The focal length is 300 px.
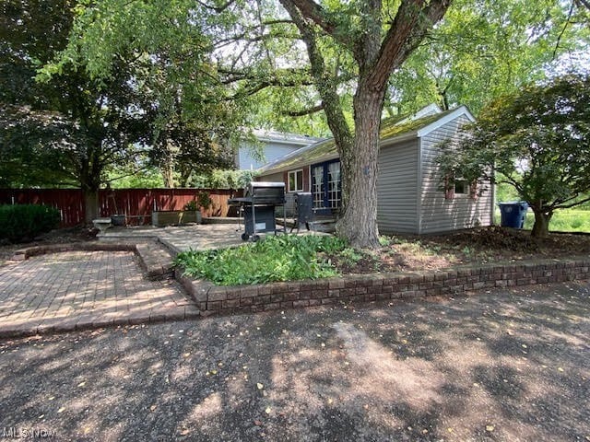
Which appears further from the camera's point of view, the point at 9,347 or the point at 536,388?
the point at 9,347

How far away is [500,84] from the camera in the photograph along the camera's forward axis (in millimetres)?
8531

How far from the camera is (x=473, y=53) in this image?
6855mm

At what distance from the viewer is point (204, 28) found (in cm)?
670

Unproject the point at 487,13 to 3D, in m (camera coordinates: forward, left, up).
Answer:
(6.68, -4.31, 4.66)

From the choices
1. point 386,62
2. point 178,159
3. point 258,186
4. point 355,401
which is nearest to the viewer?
point 355,401

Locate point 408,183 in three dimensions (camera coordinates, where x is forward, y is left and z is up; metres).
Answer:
(8.52, -3.25, 1.07)

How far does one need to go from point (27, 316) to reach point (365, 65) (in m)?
5.80

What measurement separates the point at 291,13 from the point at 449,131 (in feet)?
18.4

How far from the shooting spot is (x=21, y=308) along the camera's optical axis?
11.5 ft

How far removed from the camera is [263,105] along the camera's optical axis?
9.51m

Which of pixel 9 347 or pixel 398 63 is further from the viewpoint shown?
pixel 398 63

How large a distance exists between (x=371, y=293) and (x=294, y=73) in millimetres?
6379

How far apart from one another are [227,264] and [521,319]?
11.9ft

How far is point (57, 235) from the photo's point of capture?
9359 mm

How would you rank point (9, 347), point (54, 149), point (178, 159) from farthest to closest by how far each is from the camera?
point (178, 159)
point (54, 149)
point (9, 347)

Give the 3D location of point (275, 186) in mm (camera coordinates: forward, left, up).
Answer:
(5949, 396, 690)

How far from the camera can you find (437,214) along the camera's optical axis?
8.67m

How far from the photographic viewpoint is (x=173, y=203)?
1338 cm

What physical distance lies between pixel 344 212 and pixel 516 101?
4537 millimetres

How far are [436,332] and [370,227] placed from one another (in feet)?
8.49

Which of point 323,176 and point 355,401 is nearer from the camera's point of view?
point 355,401

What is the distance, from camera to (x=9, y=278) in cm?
481
